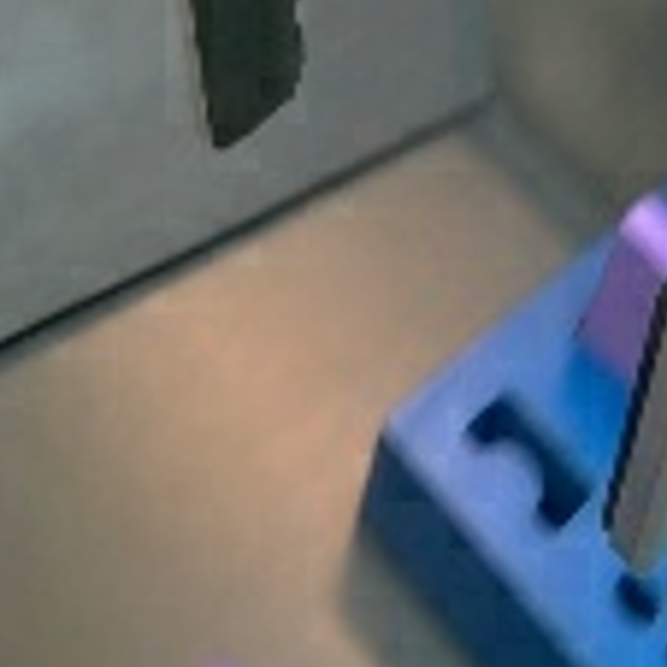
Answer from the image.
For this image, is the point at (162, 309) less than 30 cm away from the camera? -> no
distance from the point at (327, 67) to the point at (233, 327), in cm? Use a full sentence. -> The real-world distance between the point at (327, 67) and the point at (233, 327) is approximately 13.7 cm.
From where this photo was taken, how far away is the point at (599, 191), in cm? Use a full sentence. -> From the lens, the point at (599, 191) is about 56.3 cm away.
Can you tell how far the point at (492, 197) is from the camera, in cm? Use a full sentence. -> The camera is separated from the point at (492, 197) by 55.2 cm.
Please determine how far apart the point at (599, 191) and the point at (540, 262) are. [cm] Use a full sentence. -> From the point at (599, 191) to the point at (540, 262) it is 6.7 cm.
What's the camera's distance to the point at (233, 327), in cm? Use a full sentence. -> Along the camera's viewing axis, the point at (233, 327) is 45.3 cm out.
